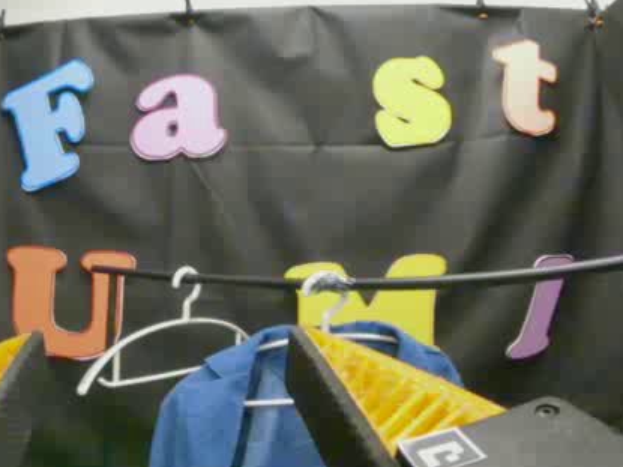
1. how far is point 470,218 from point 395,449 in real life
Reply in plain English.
Around 0.942 m.
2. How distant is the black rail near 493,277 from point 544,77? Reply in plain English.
Looks like 0.787 m.
